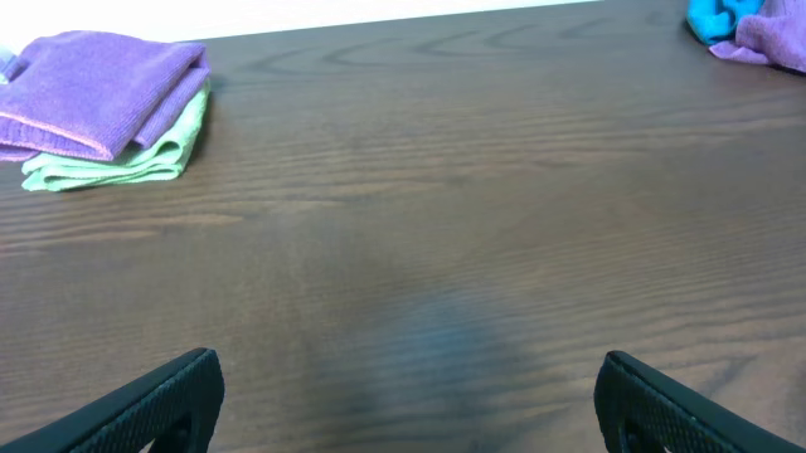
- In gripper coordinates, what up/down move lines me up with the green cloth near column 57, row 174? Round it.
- 3 cm down
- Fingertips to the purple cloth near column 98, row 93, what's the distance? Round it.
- 36 cm
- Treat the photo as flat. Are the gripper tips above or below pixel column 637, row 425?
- above
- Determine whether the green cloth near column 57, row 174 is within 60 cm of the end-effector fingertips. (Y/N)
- Y
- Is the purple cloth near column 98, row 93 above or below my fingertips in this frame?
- above
